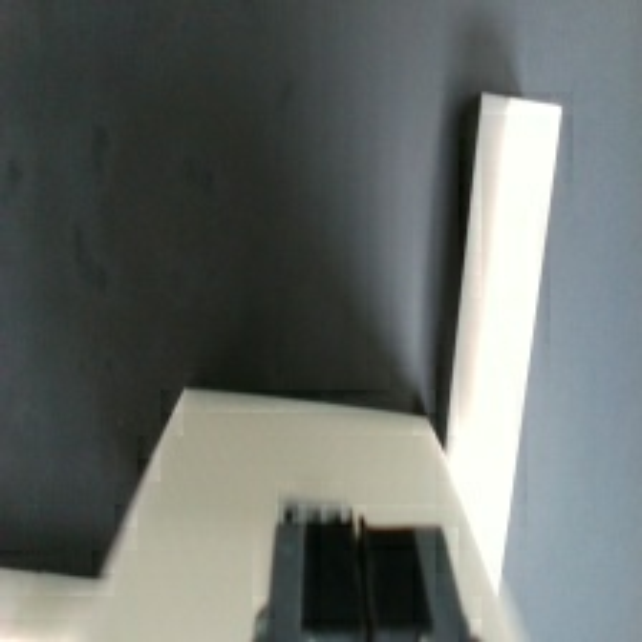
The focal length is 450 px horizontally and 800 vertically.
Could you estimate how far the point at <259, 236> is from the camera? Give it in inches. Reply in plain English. The camera's distance to the point at <259, 236> comes out to 8.2in.
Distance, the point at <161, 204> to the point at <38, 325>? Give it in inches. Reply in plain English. The distance separating the point at <161, 204> and the point at <38, 325> is roughly 2.6in.
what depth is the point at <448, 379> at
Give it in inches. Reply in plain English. The camera sees the point at <448, 379> at a depth of 8.8in.
